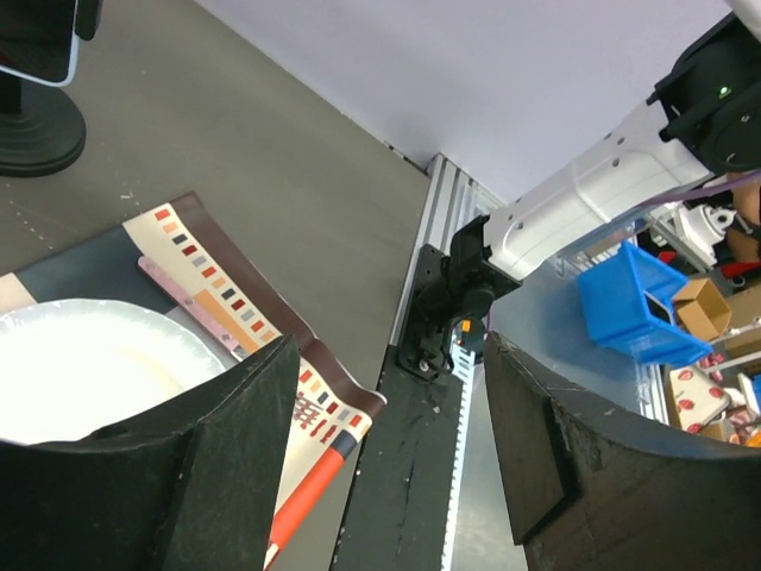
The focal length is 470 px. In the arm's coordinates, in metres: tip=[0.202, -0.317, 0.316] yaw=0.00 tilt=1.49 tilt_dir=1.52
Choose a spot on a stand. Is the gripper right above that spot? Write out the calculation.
Stand: at (43, 131)
Where the gripper would land: (184, 493)
Offset right in the picture ~ -0.194 m
Offset up in the picture ~ 0.267 m
Picture right, in the arm's axes = (cos(yaw), sin(yaw)) = (cos(0.00), sin(0.00)) = (1.000, 0.000)
Picture up, in the arm's axes = (-sin(yaw), cos(yaw)) = (0.000, 1.000)
Move = offset right * picture right + offset up * picture up = -0.194 * (1.000, 0.000) + 0.267 * (0.000, 1.000) = (-0.194, 0.267) m
New position = tip + move = (0.202, -0.317) + (-0.194, 0.267) = (0.008, -0.050) m
Distance to move = sqrt((-0.194)**2 + 0.267**2) = 0.330 m
Lined up (within 0.02 m)? 0.330 >= 0.02, so no
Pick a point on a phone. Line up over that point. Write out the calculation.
Phone: at (38, 36)
Where the gripper would land: (184, 493)
Offset right in the picture ~ -0.181 m
Offset up in the picture ~ 0.223 m
Picture right, in the arm's axes = (cos(yaw), sin(yaw)) = (cos(0.00), sin(0.00)) = (1.000, 0.000)
Picture up, in the arm's axes = (-sin(yaw), cos(yaw)) = (0.000, 1.000)
Move = offset right * picture right + offset up * picture up = -0.181 * (1.000, 0.000) + 0.223 * (0.000, 1.000) = (-0.181, 0.223) m
New position = tip + move = (0.202, -0.317) + (-0.181, 0.223) = (0.021, -0.094) m
Distance to move = sqrt((-0.181)**2 + 0.223**2) = 0.287 m
Already lined up (within 0.02 m)? 0.287 >= 0.02, so no
